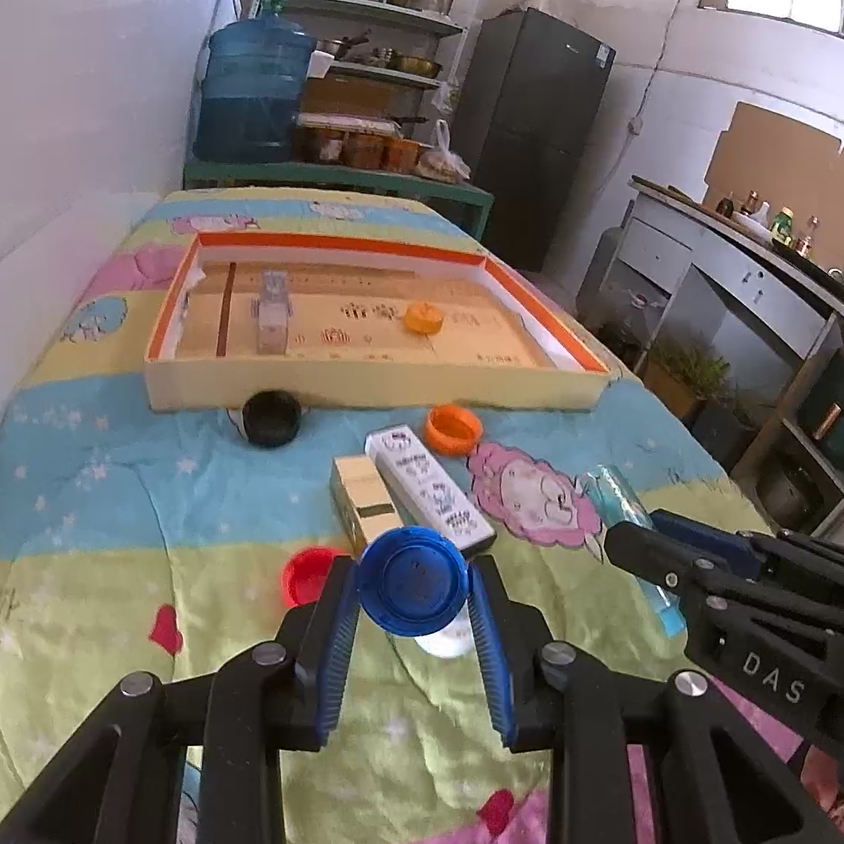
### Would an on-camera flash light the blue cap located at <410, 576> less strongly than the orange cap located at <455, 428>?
no

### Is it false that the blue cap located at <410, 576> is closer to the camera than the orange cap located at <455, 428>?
no

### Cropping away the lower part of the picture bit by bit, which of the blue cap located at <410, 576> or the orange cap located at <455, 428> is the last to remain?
the orange cap

